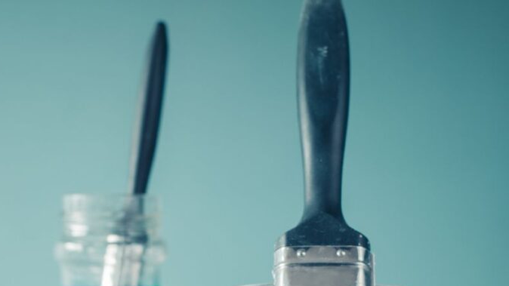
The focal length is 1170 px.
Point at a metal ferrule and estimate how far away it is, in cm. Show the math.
Pixel: (323, 270)
Opposite edges: (273, 269), (371, 271)
Size in pixels = sqrt((371 - 273)**2 + (271 - 269)**2) = 98 px
Real size ~ 4.3 cm
Distance = focal length * real size / size in pixels = 1170 * 4.3 / 98 = 51.3 cm
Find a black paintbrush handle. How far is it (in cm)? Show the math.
Pixel: (149, 111)
Opposite edges: (137, 193), (161, 22)
Size in pixels = sqrt((161 - 137)**2 + (193 - 22)**2) = 173 px
Real size ~ 9.7 cm
Distance = focal length * real size / size in pixels = 1170 * 9.7 / 173 = 65.6 cm
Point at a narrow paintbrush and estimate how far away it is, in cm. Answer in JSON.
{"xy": [138, 177], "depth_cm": 65.3}
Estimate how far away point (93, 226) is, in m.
0.667
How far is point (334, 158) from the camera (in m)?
0.521
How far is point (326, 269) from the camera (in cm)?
50.8
